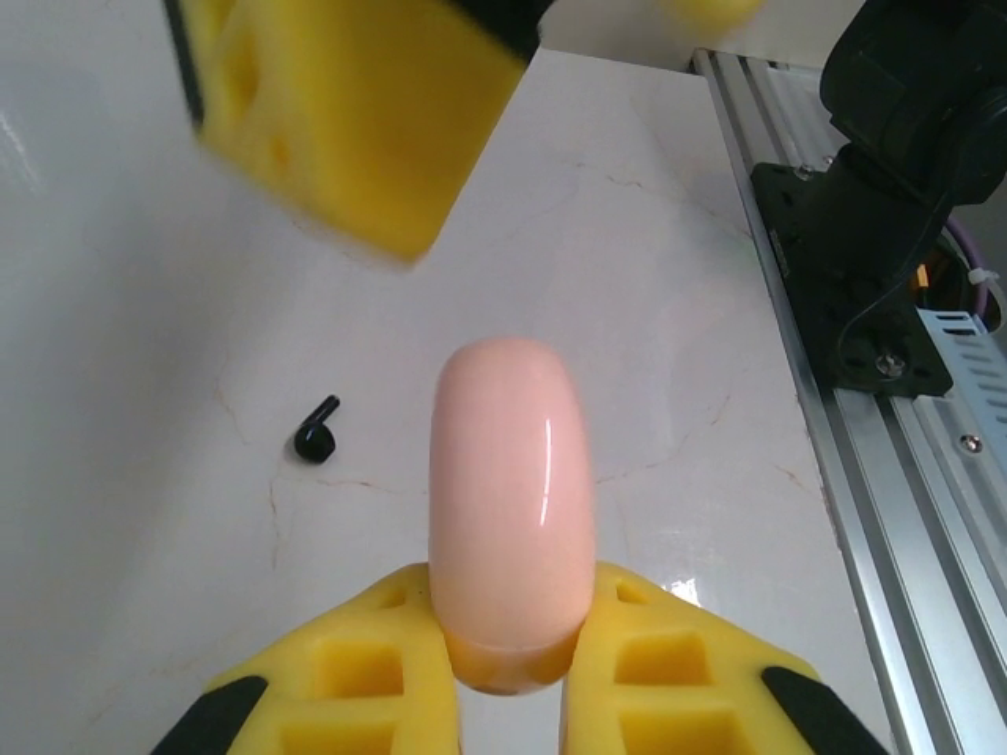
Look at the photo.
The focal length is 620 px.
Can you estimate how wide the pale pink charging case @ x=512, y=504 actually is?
around 1.9 cm
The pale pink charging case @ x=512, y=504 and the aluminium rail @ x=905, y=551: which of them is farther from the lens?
the aluminium rail
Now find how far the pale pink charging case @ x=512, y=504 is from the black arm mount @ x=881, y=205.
around 32.6 cm
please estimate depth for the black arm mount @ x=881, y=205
around 31.2 cm
